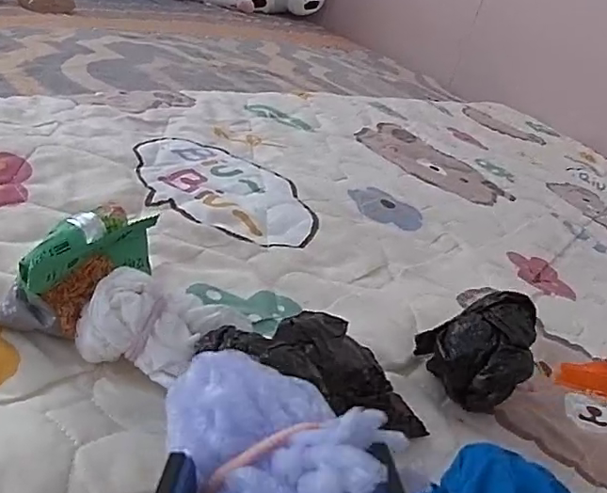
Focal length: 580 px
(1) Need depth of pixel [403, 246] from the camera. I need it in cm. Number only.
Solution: 49.8
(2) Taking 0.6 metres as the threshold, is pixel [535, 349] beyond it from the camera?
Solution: No.
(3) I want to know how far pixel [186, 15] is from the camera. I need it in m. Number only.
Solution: 1.571
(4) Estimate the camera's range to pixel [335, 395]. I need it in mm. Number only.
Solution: 267
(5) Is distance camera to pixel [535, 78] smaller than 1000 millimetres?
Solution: No.
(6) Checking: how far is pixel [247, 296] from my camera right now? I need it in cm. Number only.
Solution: 35.8
